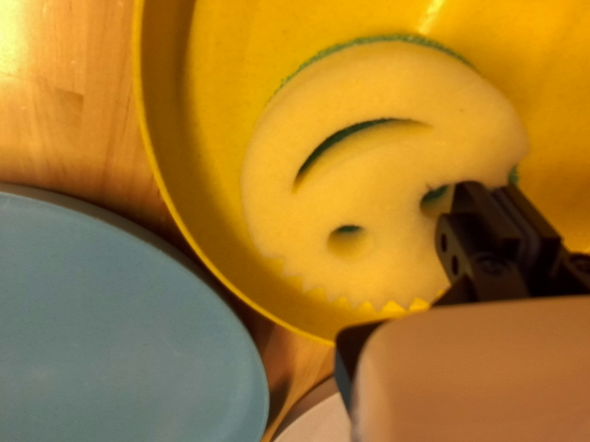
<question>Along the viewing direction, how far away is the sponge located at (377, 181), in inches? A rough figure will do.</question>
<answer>~6 in.</answer>
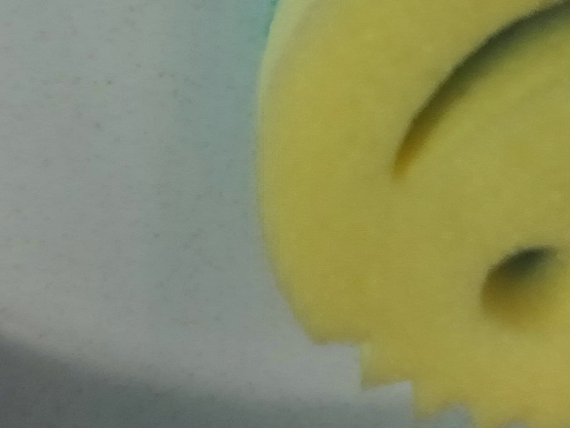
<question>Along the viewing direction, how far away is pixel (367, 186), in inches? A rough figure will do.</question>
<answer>~6 in.</answer>
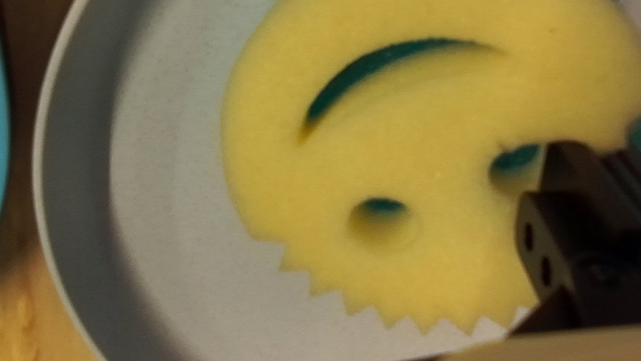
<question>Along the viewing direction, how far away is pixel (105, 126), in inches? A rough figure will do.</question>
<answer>~8 in.</answer>
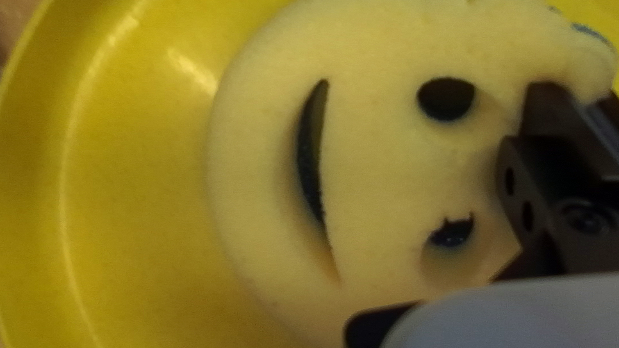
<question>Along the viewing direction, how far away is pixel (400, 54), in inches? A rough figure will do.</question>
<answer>~6 in.</answer>
